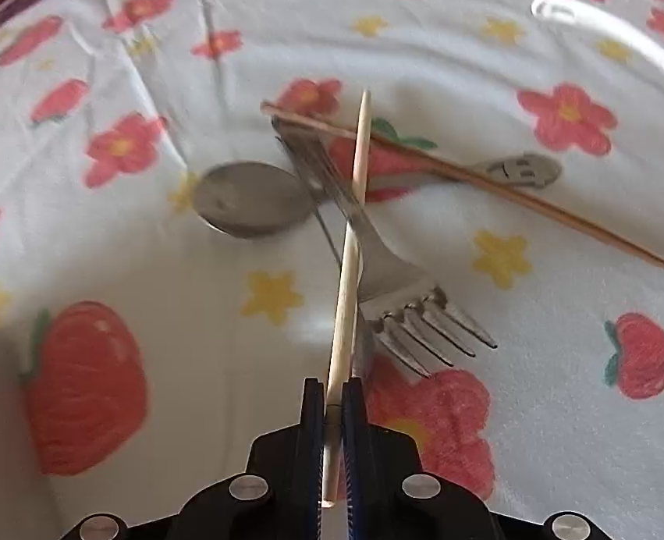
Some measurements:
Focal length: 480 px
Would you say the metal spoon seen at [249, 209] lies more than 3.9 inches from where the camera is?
Yes

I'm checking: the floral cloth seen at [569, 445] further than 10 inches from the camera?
No

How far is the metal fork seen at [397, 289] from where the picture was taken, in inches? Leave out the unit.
6.9

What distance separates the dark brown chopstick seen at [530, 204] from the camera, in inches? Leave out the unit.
7.7

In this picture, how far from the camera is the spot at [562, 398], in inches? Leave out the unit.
6.1

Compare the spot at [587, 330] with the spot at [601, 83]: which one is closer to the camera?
spot at [587, 330]

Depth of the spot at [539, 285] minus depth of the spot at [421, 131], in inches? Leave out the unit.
-1.9

